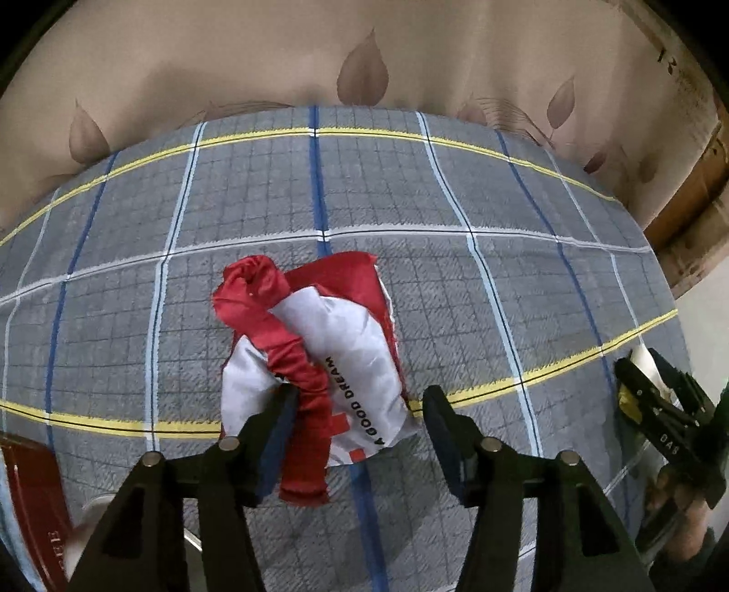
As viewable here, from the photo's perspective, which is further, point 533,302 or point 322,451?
point 533,302

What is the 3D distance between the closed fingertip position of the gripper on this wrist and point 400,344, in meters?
0.031

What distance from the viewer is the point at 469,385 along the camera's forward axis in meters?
0.138

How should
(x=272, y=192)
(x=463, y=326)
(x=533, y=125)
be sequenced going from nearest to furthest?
(x=463, y=326), (x=272, y=192), (x=533, y=125)

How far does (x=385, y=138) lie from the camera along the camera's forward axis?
20.8 cm

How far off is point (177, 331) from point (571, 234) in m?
0.337

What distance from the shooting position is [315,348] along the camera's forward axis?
101mm

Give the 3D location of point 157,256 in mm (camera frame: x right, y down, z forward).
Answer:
(-130, -37, 143)

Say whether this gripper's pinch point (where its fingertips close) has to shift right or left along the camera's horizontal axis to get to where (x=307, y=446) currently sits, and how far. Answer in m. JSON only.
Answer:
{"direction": "left", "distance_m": 0.020}

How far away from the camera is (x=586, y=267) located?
0.650 ft

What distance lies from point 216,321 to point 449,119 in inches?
11.37

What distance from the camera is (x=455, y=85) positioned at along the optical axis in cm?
20.1

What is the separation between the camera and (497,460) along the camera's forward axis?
6.6cm

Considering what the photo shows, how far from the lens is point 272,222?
16.3cm

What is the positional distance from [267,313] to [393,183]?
0.150 meters

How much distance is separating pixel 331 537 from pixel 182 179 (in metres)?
0.252

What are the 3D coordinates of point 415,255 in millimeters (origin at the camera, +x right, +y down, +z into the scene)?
(34, -36, 167)

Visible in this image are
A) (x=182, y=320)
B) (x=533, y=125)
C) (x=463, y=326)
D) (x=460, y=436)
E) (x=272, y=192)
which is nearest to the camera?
(x=460, y=436)

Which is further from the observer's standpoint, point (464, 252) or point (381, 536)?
point (464, 252)

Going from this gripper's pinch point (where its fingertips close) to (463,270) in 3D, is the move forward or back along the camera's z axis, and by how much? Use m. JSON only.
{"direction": "forward", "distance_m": 0.038}

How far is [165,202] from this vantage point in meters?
0.158

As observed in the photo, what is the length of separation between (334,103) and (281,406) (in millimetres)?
265

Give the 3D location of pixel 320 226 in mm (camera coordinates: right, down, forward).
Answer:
(-24, -55, 167)

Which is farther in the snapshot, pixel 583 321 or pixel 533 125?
pixel 533 125

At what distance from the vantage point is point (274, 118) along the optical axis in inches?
7.64

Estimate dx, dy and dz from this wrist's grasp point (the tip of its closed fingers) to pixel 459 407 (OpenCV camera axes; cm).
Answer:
(5.2, 1.4, 0.2)
